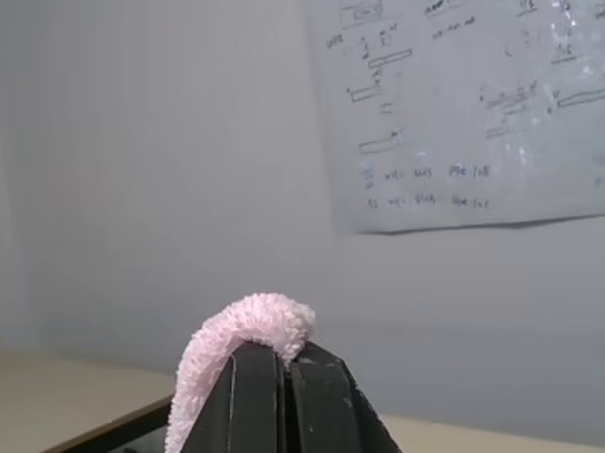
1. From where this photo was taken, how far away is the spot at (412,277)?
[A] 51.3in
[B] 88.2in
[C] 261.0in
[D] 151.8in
A
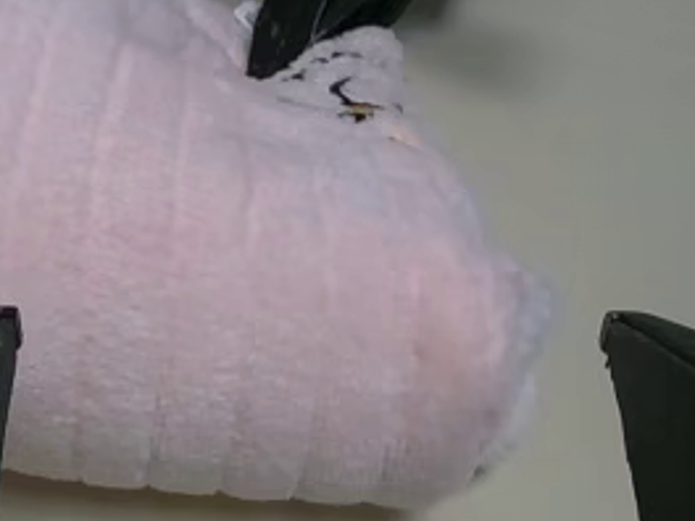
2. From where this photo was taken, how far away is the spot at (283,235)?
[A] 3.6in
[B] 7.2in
B
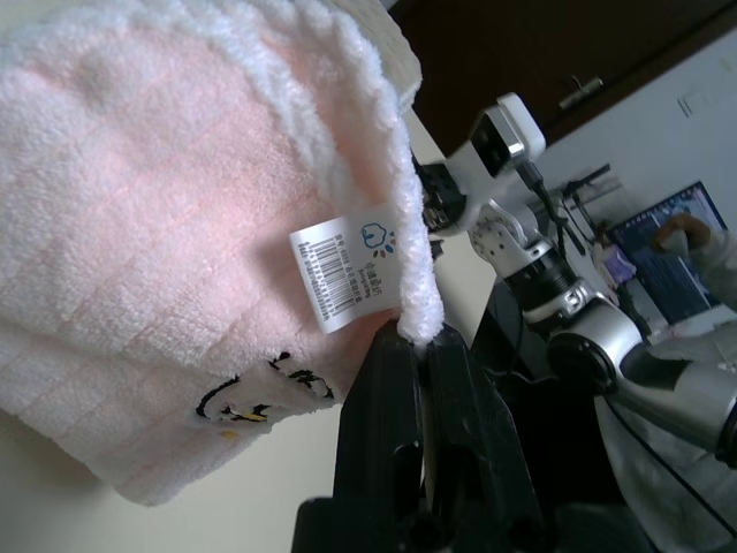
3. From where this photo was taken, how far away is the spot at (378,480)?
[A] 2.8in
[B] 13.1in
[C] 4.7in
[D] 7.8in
A
